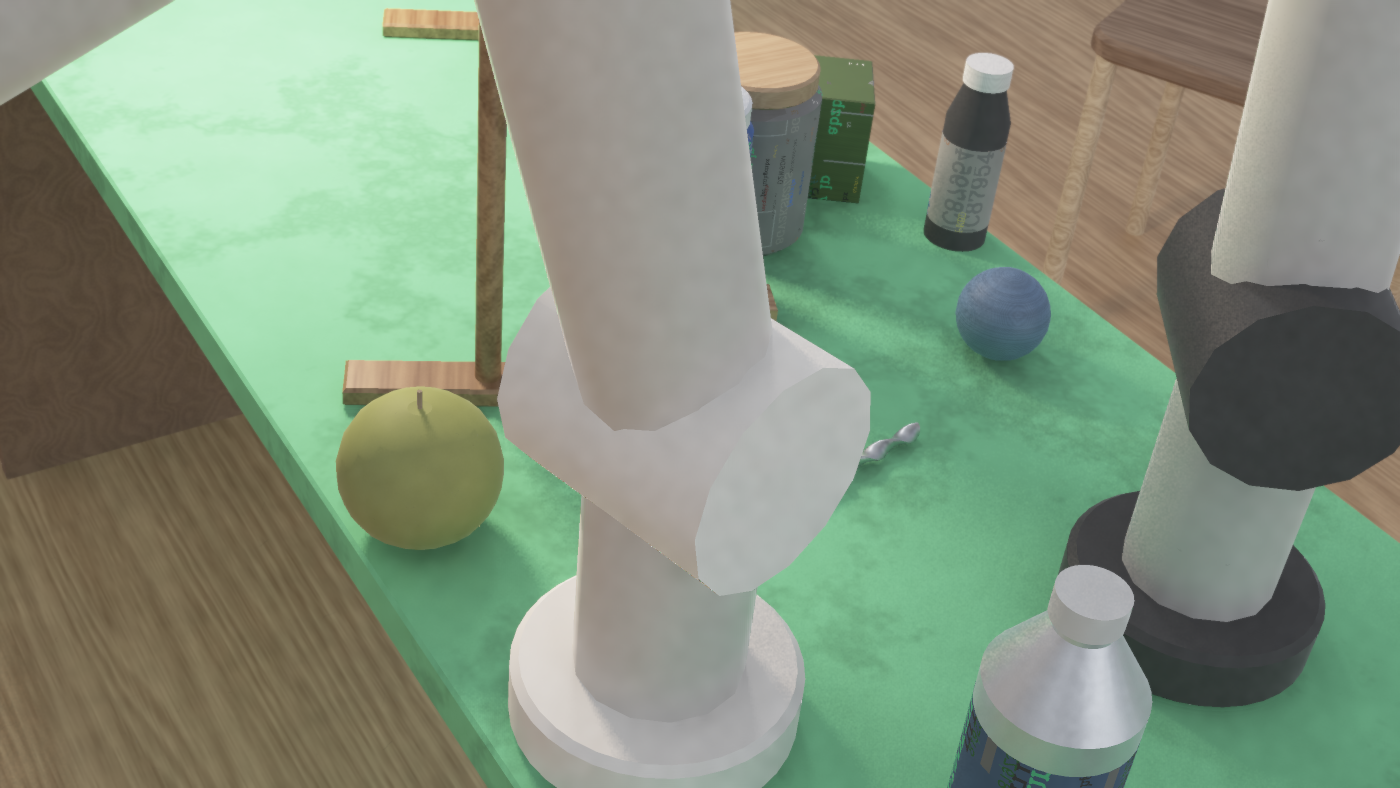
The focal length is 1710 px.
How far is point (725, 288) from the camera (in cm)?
59.5
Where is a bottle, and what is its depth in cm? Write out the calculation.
Pixel: (970, 156)
Opposite edges: (950, 250), (992, 54)
Size in the image = sqrt((992 - 950)**2 + (250 - 54)**2) = 200 px
Physical size ~ 13.3 cm
Depth = focal length * physical size / size in the image = 1710 * 13.3 / 200 = 113.7 cm
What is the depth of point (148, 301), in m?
1.91
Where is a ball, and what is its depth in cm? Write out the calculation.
Pixel: (1003, 313)
Opposite edges: (956, 314), (1050, 314)
Size in the image = 1050 - 956 = 94 px
Physical size ~ 5.5 cm
Depth = focal length * physical size / size in the image = 1710 * 5.5 / 94 = 100.1 cm
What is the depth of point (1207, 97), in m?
3.00
